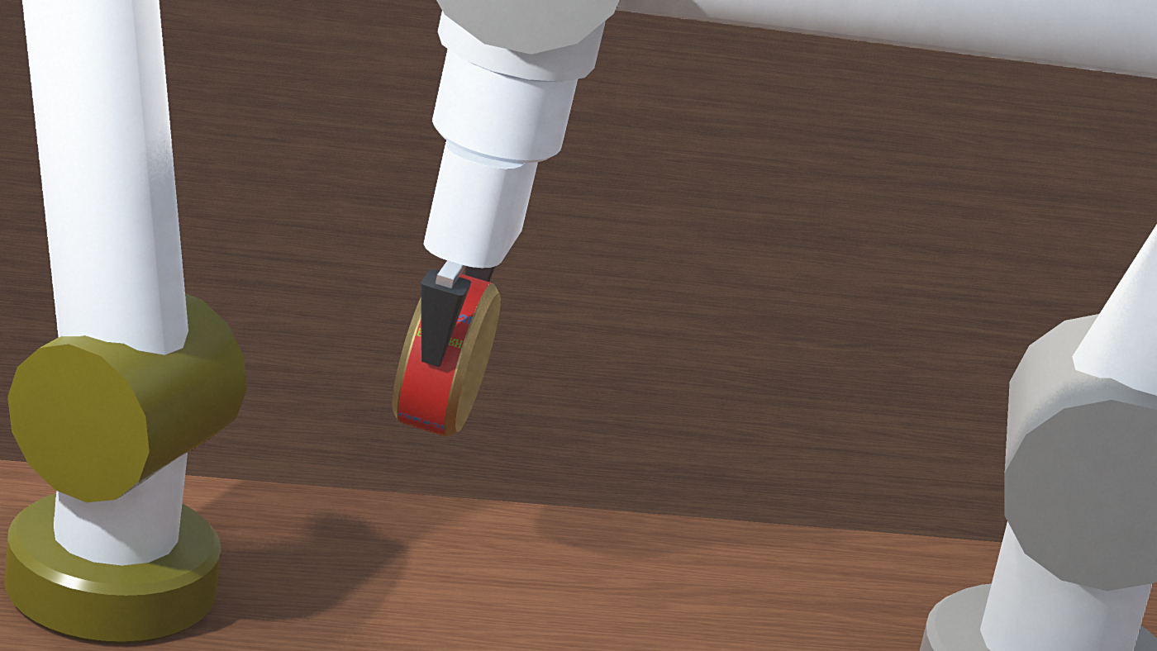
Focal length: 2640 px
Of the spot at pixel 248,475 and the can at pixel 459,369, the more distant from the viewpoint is the spot at pixel 248,475.
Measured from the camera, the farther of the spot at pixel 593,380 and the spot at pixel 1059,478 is the spot at pixel 593,380.
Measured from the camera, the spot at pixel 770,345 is 3.95 m away.
